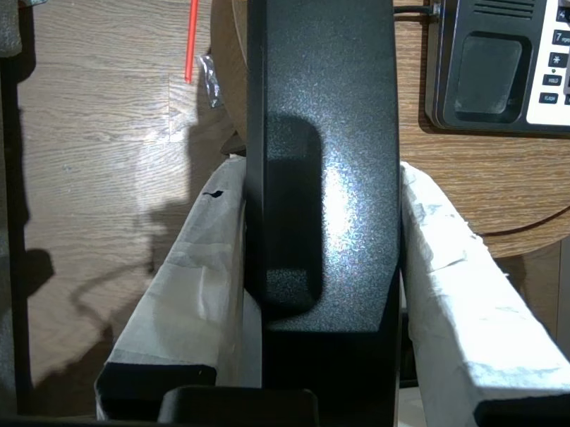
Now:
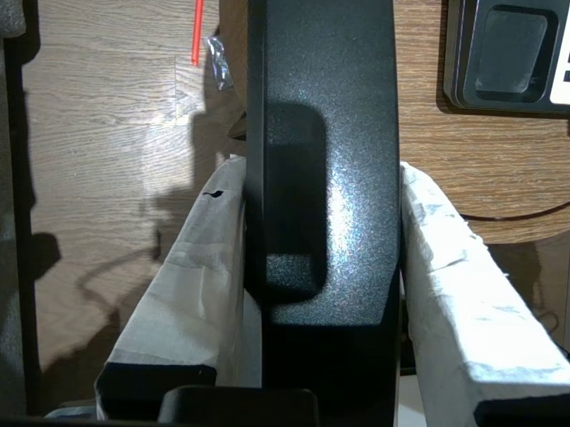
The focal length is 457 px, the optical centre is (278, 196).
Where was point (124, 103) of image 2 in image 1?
[118, 121]
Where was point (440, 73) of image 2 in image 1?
[422, 95]
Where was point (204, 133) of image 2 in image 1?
[198, 149]
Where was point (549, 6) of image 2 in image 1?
[523, 33]
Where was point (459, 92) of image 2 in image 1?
[439, 113]
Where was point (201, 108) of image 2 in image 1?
[194, 124]
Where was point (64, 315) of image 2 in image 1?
[57, 331]
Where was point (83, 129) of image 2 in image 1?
[77, 146]
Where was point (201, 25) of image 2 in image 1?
[194, 44]
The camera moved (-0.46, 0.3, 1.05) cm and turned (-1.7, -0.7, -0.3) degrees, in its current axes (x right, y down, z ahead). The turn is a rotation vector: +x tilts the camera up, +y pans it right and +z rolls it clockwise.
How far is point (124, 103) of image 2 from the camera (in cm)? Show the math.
In image 1: (118, 121)
Lens distortion: small
Corrected for the turn = (118, 121) rotated by (1.7, 0.7, 0.3) degrees = (124, 107)
Disparity in y = 107 - 103 = 4 px, too small to triangulate
Depth by eye: about 83.5 cm
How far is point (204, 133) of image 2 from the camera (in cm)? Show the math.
In image 1: (198, 149)
Lens distortion: small
Corrected for the turn = (198, 149) rotated by (1.7, 0.7, 0.3) degrees = (204, 135)
Disparity in y = 135 - 133 = 2 px, too small to triangulate
Depth by eye: about 87.4 cm
